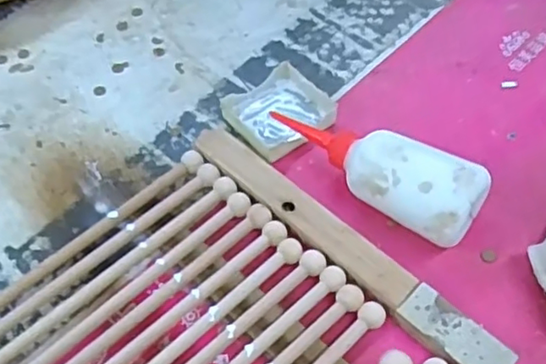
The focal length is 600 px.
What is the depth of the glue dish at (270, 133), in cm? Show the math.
Endpoints: (240, 135), (317, 87)
Actual size ≈ 7.8 cm
Size in pixels = √((317 − 240)² + (135 − 87)²) = 91 px
Depth = focal length × actual size ÷ size in pixels = 600 × 7.8 ÷ 91 = 51.4 cm
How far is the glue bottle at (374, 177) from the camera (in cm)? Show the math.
Endpoints: (270, 111), (477, 214)
Actual size ≈ 17.6 cm
Size in pixels = √((477 − 270)² + (214 − 111)²) = 231 px
Depth = focal length × actual size ÷ size in pixels = 600 × 17.6 ÷ 231 = 45.7 cm
